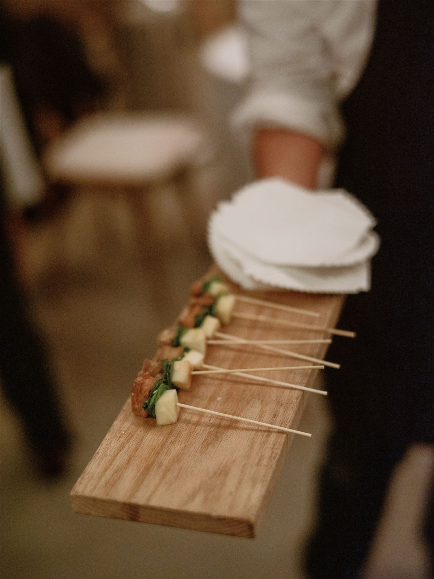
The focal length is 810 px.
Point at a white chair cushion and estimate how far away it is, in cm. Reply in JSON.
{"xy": [126, 148], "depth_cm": 174.0}
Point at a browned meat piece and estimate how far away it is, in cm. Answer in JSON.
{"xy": [141, 393], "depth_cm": 66.9}
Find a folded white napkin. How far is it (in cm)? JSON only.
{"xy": [294, 239], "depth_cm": 80.7}
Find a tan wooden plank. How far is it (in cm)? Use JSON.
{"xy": [206, 443], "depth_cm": 63.9}
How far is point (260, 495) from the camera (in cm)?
59.7
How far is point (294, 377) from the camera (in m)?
0.686
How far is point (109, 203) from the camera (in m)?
2.392
